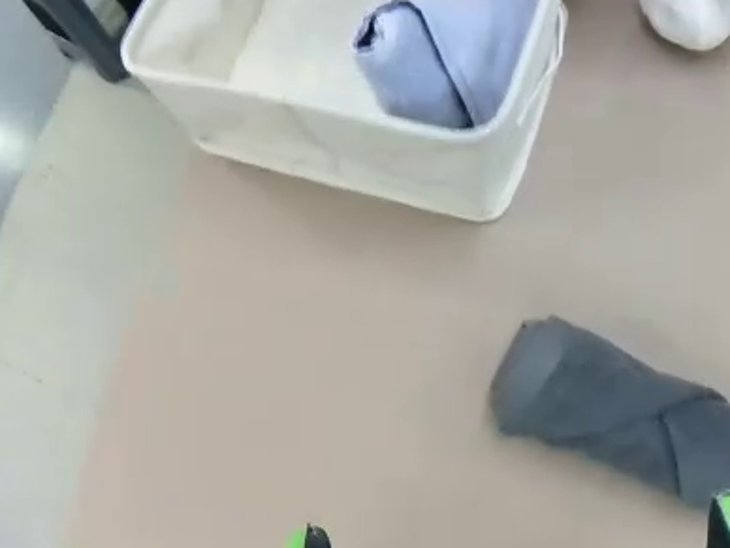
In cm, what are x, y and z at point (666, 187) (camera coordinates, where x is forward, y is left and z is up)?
(50.1, -23.6, 7.2)

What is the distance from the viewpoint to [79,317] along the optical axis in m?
1.551

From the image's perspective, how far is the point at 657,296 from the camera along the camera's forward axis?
48.2 cm

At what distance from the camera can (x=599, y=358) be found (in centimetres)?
41.4

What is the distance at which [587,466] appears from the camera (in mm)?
463

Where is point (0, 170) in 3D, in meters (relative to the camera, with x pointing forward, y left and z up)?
(1.735, 1.033, 0.306)

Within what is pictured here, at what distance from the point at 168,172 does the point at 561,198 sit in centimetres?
125.5

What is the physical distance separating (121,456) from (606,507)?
0.389 meters

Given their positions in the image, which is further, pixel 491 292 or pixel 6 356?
pixel 6 356

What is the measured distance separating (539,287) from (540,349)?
0.093 m

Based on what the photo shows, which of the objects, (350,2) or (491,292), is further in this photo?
(350,2)

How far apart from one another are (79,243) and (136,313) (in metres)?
1.164

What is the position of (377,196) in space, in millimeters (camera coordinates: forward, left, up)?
(543, -9, 62)

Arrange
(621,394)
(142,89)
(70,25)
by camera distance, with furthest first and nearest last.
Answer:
1. (142,89)
2. (70,25)
3. (621,394)

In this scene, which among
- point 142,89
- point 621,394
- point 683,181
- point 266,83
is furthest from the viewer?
point 142,89

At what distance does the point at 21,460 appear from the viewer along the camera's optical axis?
1504mm

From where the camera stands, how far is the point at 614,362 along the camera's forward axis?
414 millimetres

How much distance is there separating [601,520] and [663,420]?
109 millimetres

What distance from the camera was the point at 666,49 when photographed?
527 mm

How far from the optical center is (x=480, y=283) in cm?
51.0

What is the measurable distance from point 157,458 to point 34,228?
1343mm

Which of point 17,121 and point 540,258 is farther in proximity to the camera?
point 17,121

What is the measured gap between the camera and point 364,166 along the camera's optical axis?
489mm
